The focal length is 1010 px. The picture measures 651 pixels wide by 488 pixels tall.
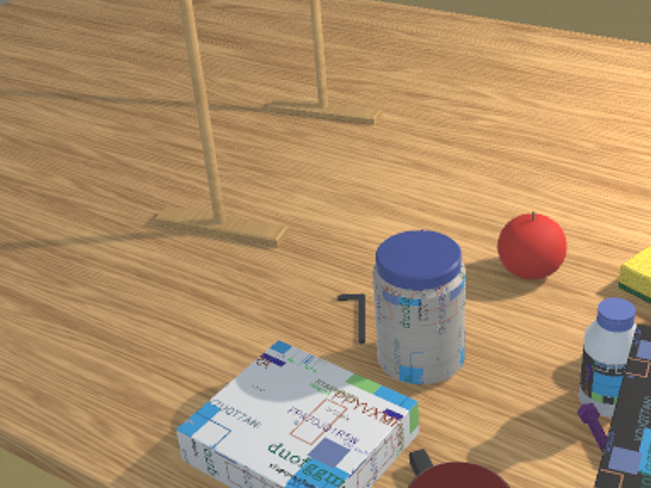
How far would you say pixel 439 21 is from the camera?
1.639 meters

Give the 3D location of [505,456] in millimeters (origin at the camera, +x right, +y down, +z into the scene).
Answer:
(151, 178, 848)

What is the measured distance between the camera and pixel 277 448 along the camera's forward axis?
2.696 feet

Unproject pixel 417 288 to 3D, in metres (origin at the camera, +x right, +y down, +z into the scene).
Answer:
(0.079, 0.038, 0.864)

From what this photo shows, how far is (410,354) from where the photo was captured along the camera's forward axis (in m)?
0.903

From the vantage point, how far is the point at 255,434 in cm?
83.6

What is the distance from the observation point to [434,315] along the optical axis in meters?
0.877

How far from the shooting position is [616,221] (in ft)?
3.689

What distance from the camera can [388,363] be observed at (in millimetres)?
926

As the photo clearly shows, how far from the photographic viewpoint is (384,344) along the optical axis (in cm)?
91.7

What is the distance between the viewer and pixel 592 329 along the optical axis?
85.4 cm

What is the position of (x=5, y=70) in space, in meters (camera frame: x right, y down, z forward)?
(-0.514, -0.279, 1.611)
